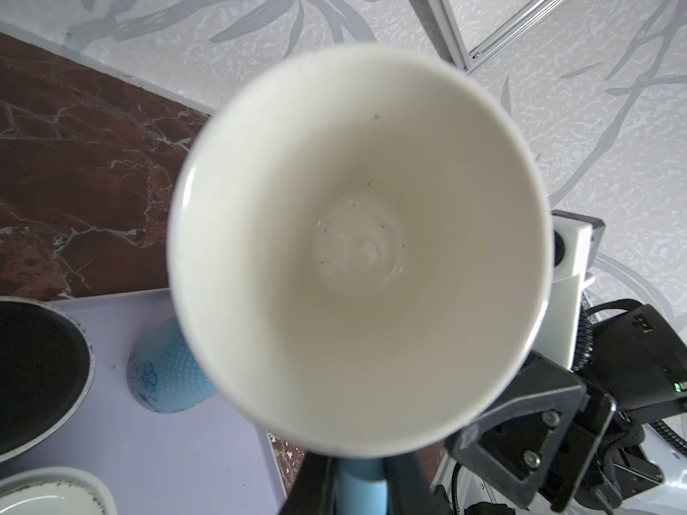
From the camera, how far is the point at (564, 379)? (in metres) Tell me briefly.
Looking through the camera, the point at (564, 379) is about 0.130 metres away.
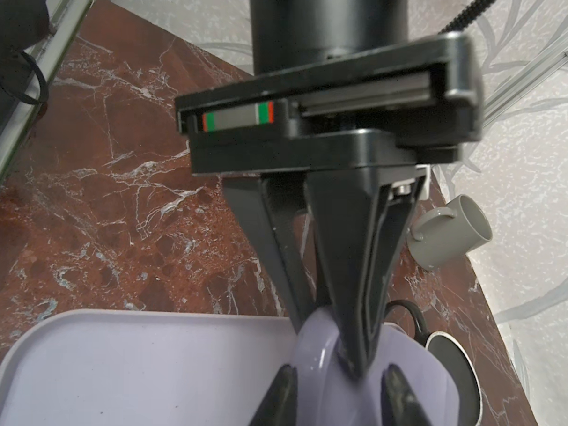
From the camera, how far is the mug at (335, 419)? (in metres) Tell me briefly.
Looking through the camera, the mug at (335, 419) is about 0.104 metres away.
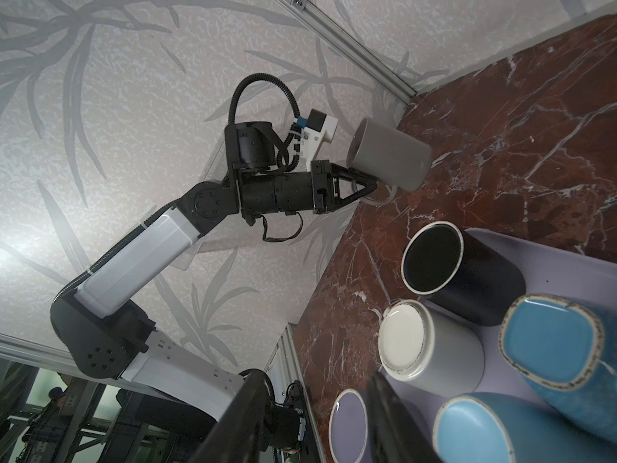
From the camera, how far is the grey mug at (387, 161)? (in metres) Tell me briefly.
Looking through the camera, the grey mug at (387, 161) is about 0.378 metres away.
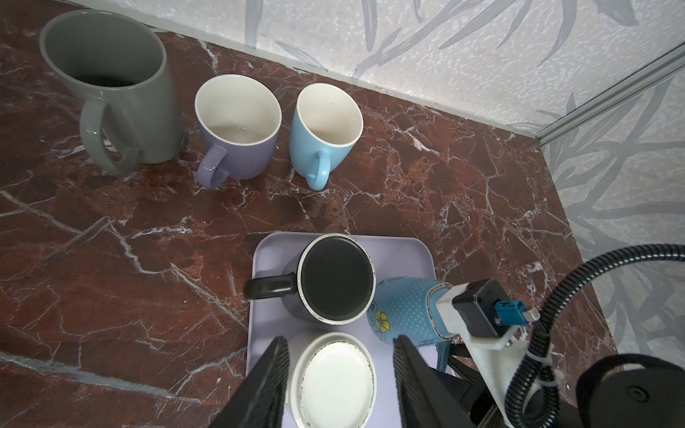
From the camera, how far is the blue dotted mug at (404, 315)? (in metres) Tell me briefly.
Looking through the camera, the blue dotted mug at (404, 315) is about 0.268 metres away.
